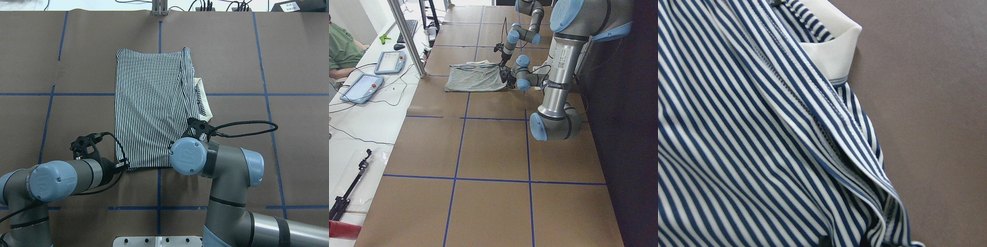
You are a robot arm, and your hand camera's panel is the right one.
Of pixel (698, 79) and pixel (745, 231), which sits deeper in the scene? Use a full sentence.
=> Given pixel (698, 79) and pixel (745, 231), the farther one from the lens is pixel (698, 79).
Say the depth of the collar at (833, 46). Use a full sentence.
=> From the look of it, the collar at (833, 46) is 178 mm from the camera.
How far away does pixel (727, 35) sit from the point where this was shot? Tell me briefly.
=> The camera sees pixel (727, 35) at a depth of 181 mm.
